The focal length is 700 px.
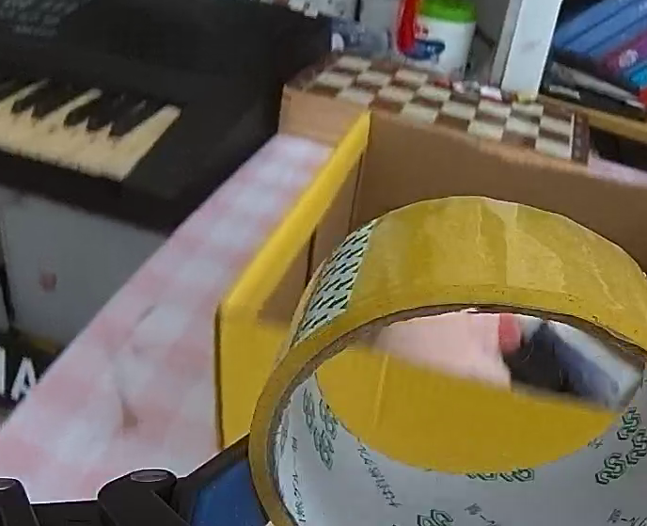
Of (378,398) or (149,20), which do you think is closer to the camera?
(378,398)

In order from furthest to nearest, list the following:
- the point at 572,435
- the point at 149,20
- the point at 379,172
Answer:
the point at 149,20 > the point at 379,172 > the point at 572,435

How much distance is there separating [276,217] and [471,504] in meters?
0.403

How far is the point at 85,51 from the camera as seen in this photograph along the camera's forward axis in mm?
667

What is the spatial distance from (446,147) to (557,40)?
42.0 cm

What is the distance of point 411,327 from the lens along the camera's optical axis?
326 mm

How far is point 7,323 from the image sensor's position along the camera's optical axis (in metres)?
1.240

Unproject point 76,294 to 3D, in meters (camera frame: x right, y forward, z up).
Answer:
(-0.432, 1.169, -0.052)

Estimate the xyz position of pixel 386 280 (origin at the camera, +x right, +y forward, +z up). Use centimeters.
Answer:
(0.9, 10.5, -0.3)

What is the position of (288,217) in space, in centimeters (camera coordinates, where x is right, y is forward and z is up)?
(-1.6, 30.5, 1.9)

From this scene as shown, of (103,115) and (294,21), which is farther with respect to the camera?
(294,21)

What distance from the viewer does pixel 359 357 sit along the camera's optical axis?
0.243 metres

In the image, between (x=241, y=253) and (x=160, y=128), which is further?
(x=160, y=128)

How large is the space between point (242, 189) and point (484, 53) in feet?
1.444

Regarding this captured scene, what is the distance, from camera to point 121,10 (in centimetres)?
73.6

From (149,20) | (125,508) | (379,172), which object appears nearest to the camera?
(125,508)

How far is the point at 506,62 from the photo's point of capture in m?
0.689

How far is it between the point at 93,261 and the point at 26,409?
0.804 meters

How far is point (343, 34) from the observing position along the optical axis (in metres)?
0.835

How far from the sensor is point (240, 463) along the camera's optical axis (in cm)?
11.9

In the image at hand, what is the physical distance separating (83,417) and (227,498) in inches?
10.46

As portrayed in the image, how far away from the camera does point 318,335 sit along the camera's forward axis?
4.12 inches
